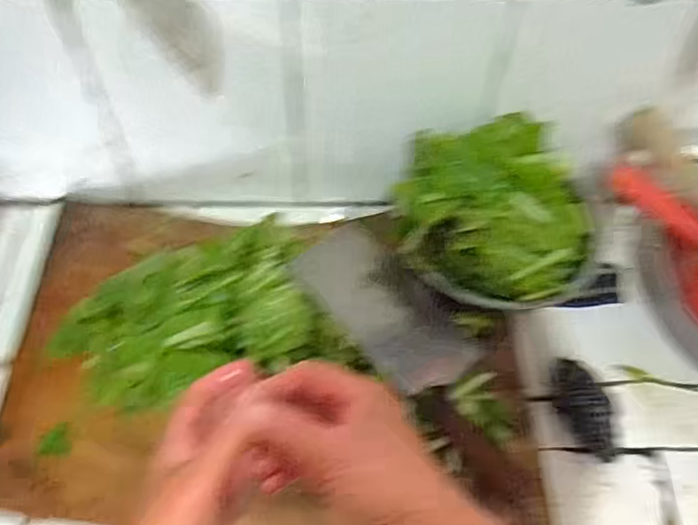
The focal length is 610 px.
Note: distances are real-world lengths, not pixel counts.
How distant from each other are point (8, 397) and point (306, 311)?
11.51 inches

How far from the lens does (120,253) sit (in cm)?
67.9

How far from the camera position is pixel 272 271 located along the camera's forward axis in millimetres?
601

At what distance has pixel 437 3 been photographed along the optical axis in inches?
21.47

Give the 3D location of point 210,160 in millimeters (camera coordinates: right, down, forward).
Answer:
(-157, -116, 696)

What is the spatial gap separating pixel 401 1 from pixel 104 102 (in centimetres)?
32.0

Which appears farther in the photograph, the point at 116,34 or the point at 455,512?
the point at 116,34

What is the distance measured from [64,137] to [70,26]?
0.146 meters

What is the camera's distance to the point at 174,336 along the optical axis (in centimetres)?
53.8

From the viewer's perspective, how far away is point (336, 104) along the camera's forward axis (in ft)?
2.098

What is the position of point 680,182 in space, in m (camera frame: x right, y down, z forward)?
(0.337, -0.081, 0.623)

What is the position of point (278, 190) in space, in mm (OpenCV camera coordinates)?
(-85, -87, 737)

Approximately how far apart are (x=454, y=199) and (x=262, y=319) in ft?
0.691

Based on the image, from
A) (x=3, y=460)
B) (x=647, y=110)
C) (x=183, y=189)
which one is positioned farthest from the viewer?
(x=183, y=189)

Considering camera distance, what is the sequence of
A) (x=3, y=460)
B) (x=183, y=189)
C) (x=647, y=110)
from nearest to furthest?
1. (x=3, y=460)
2. (x=647, y=110)
3. (x=183, y=189)

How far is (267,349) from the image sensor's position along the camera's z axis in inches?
21.66

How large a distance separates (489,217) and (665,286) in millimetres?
230

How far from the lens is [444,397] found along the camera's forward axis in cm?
56.3

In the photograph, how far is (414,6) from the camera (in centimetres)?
54.8

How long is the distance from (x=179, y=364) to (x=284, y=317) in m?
0.102

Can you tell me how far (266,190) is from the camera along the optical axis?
735 mm

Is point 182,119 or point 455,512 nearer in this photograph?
point 455,512

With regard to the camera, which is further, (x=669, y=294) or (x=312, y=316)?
(x=669, y=294)
